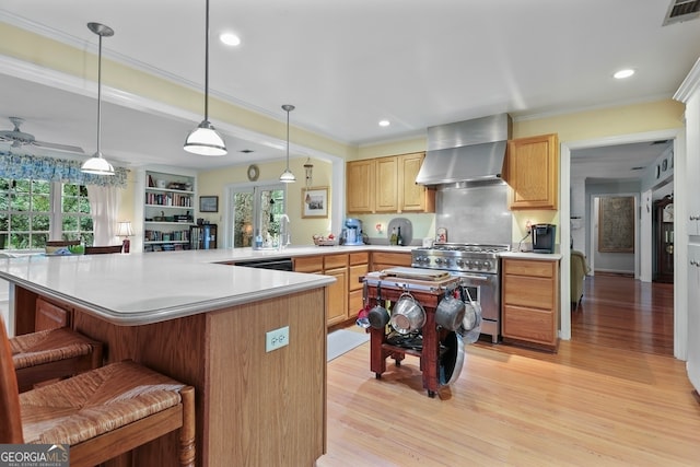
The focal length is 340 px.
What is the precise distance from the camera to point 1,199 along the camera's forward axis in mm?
5270

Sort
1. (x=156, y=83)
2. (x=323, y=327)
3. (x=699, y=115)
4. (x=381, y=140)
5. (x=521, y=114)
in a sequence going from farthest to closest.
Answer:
(x=381, y=140) > (x=521, y=114) > (x=156, y=83) > (x=699, y=115) > (x=323, y=327)

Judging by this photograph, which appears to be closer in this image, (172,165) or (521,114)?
(521,114)

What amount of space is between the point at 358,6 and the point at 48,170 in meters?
6.11

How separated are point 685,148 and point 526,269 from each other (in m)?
1.74

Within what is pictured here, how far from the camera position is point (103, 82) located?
247cm

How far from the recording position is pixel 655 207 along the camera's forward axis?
7.04 m

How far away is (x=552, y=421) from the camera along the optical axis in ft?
6.47

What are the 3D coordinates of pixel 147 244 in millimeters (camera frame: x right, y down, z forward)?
(-4049, 218, 6688)

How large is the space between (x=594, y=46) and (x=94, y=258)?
3823mm

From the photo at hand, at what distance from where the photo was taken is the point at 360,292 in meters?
4.13

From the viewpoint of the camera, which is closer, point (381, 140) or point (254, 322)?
point (254, 322)

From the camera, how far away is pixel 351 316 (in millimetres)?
3971

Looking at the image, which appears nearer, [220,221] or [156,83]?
[156,83]

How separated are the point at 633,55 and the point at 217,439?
3.51m

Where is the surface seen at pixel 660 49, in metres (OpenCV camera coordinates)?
(2.23, -1.32, 2.41)

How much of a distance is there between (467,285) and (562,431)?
1656 mm

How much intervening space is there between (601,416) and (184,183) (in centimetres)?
768

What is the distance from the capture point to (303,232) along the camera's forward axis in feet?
18.7

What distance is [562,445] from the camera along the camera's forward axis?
1.75 m

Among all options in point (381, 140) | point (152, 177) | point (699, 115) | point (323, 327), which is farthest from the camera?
point (152, 177)

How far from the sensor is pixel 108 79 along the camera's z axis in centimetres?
250

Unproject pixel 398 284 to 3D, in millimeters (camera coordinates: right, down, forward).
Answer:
(340, 359, 2338)
